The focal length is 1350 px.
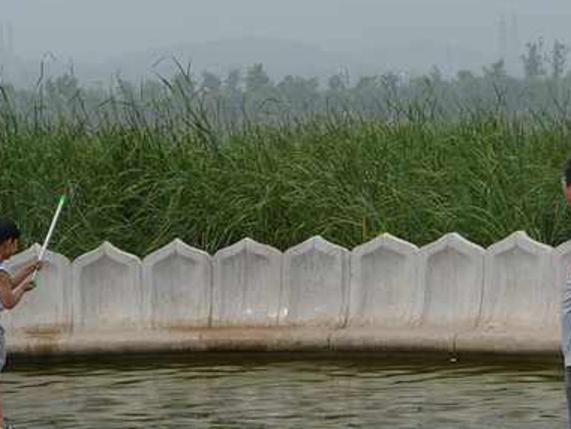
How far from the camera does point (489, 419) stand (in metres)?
7.43

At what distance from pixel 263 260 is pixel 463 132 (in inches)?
110

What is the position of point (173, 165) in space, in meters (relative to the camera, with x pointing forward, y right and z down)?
(12.01, -1.00, -0.43)

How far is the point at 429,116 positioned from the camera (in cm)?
1307

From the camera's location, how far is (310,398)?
8300 mm

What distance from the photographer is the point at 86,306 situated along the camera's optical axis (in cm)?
1081

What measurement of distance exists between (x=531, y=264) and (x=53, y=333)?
379 centimetres

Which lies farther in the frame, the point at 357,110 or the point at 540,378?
the point at 357,110

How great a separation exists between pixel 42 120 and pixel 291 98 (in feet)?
9.03

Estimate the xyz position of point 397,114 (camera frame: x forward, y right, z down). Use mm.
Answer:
(13022, 1082, -959)

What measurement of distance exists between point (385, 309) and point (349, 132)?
8.40 ft

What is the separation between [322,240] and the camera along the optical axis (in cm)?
1050

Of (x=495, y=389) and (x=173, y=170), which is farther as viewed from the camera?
(x=173, y=170)

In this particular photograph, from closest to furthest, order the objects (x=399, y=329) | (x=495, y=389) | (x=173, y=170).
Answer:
(x=495, y=389) → (x=399, y=329) → (x=173, y=170)

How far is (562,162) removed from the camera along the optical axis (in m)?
11.7

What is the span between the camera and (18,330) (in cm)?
1071

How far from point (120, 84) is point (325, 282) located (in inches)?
133

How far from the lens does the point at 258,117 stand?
12989mm

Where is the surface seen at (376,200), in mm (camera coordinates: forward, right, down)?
(11771, 796, -124)

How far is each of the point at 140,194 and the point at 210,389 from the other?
3621 millimetres

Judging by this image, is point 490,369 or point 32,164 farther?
point 32,164

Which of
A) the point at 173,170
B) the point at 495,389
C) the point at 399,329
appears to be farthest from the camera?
the point at 173,170

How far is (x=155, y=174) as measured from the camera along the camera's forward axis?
12040 mm
